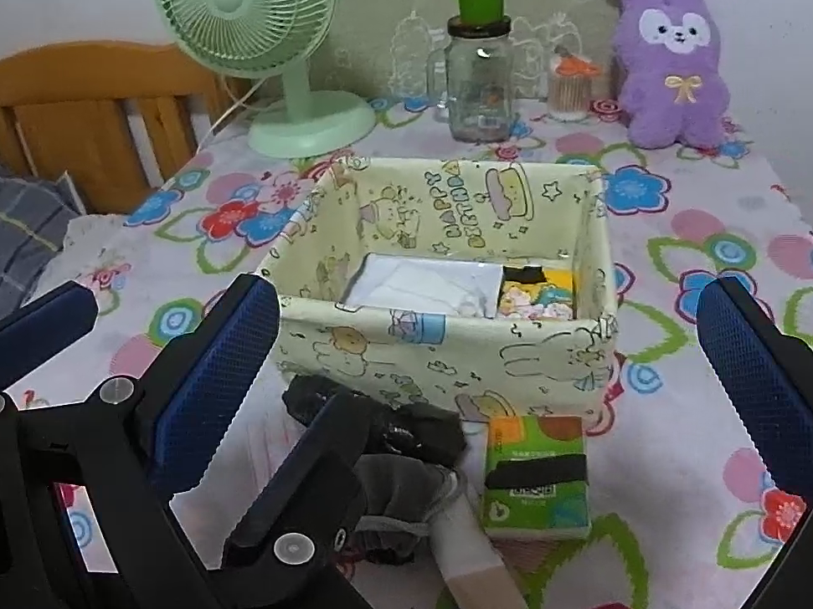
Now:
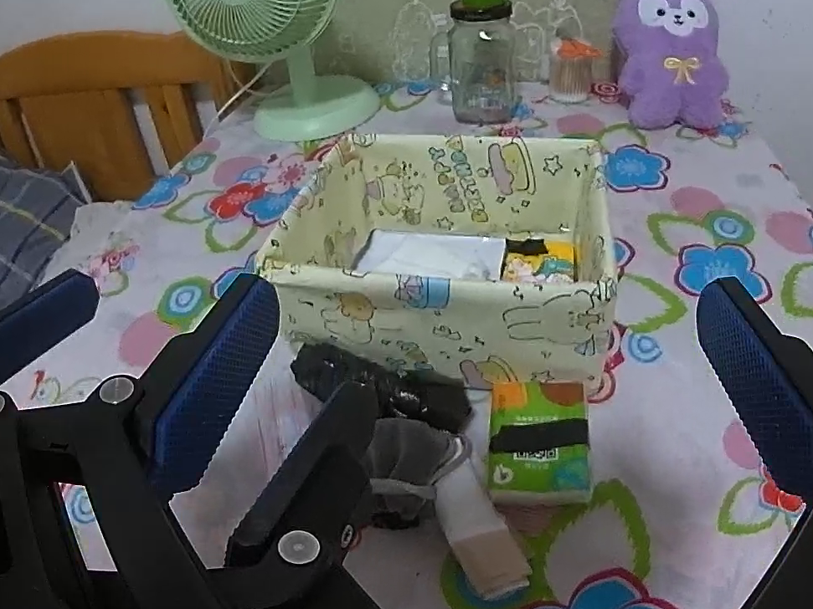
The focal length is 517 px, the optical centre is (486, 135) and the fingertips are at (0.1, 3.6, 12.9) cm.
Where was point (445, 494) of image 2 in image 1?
[440, 531]
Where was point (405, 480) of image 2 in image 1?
[399, 517]
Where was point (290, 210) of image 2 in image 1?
[282, 236]
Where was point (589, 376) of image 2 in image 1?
[588, 410]
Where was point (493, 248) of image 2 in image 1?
[490, 275]
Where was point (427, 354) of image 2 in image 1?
[421, 387]
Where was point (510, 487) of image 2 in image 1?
[506, 524]
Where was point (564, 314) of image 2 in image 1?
[563, 351]
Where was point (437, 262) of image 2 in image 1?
[433, 290]
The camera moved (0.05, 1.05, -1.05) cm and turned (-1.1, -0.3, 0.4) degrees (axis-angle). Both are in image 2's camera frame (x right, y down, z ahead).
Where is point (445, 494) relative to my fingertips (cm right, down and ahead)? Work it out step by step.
Match in image 1: (440, 531)
Lens distortion: too large to triangulate
Depth ≈ 21.4 cm
Right of the camera ≈ -2.0 cm
Down from the camera ≈ 18.1 cm
Offset = (right, down, depth) - fingertips = (-2.0, 18.1, 21.4) - (0.1, 3.6, 12.9) = (-2.1, 14.5, 8.5) cm
Between the fingers? no
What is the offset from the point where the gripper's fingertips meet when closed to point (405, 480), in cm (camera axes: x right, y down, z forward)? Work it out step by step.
Match in image 1: (399, 517)
Lens distortion: too large to triangulate
Depth ≈ 20.3 cm
Right of the camera ≈ -3.9 cm
Down from the camera ≈ 16.4 cm
Offset = (right, down, depth) - fingertips = (-3.9, 16.4, 20.3) - (0.1, 3.6, 12.9) = (-4.0, 12.8, 7.4) cm
Between the fingers? no
